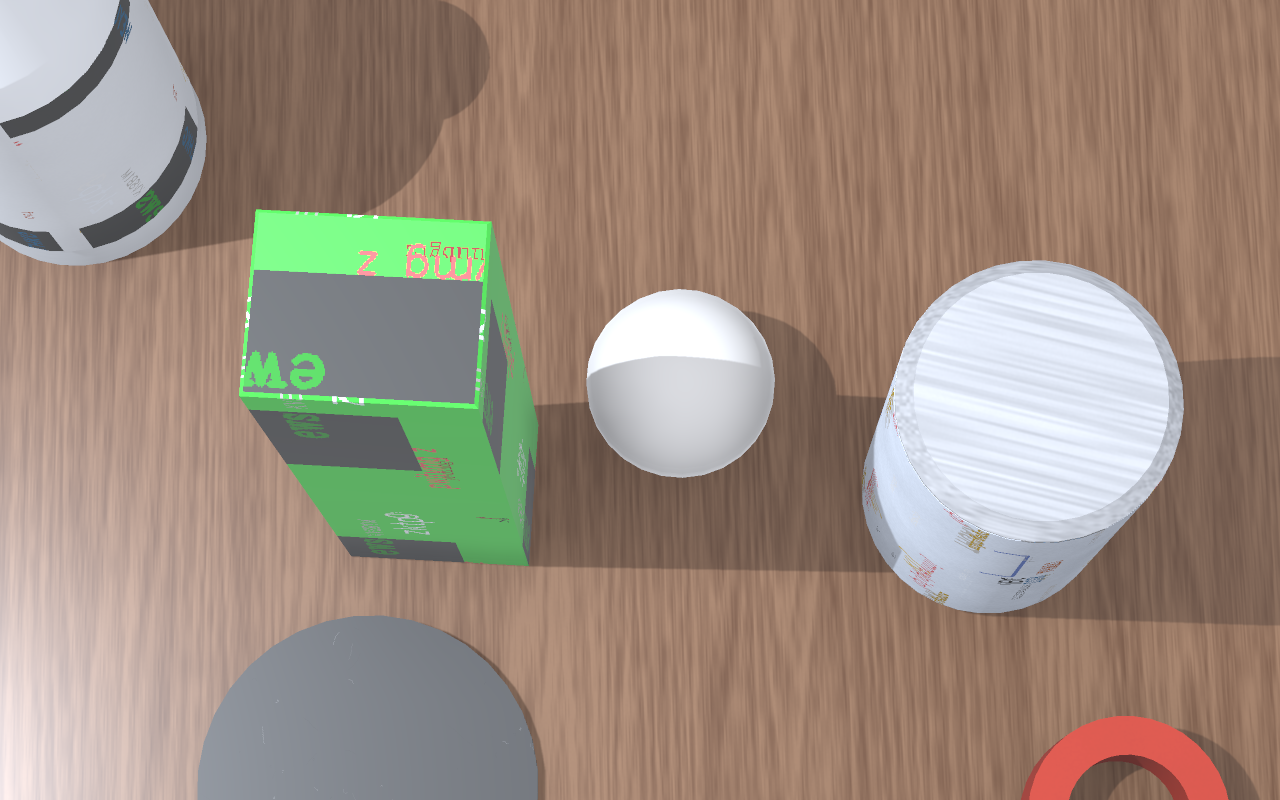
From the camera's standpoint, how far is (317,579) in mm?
747

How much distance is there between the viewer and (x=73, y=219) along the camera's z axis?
2.381ft

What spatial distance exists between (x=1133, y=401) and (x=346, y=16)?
26.9 cm

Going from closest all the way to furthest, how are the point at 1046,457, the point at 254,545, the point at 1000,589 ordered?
the point at 1046,457
the point at 1000,589
the point at 254,545

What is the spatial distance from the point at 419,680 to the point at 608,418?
0.088m

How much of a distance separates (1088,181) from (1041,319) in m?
0.144

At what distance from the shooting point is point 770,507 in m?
0.750

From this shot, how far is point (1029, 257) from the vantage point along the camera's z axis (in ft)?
2.508

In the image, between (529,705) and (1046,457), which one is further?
(529,705)

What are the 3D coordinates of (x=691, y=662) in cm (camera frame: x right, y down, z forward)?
(1.4, 7.0, 74.1)

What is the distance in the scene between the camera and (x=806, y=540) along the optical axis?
74.8 cm

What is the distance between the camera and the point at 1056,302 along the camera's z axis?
63.6cm

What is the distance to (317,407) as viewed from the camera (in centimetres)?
56.1

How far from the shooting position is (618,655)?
74.2 cm

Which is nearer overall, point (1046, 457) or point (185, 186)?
point (1046, 457)

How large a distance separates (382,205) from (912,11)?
15.8 cm

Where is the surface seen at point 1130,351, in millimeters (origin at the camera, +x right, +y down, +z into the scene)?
(112, -11, 633)

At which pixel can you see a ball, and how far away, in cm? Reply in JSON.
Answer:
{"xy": [680, 383], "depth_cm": 70.8}
